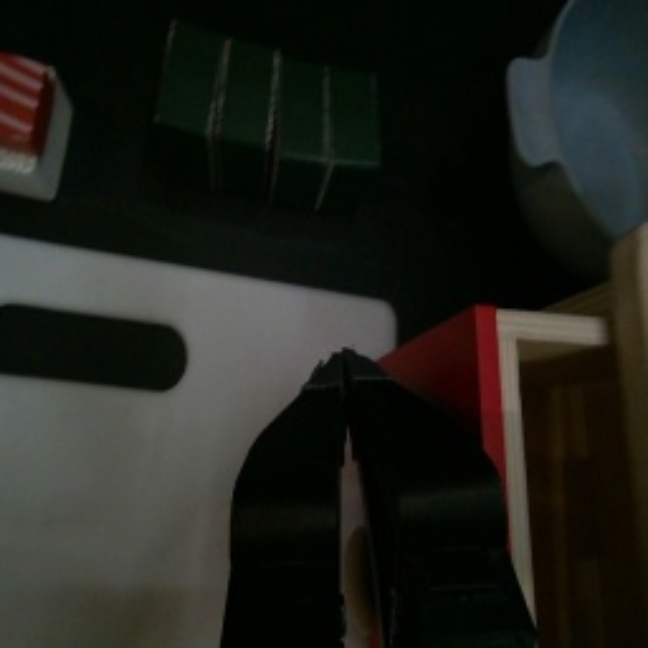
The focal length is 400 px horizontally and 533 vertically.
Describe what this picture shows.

A dim view past a dark two-fingered gripper shows a white board with a slot, a red-sided wooden box-like piece, a dark green block with pale bands, a blue-grey bowl and a red-and-white striped item on a black surface.

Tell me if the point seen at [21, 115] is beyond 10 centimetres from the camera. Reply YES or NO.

YES

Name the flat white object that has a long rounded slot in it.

A cutting board

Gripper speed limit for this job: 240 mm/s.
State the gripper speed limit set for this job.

240 mm/s

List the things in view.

A black gripper, a white board with a slot, a dark green banded block, a red-and-white striped item, a blue-grey bowl and a red-sided wooden piece are in view.

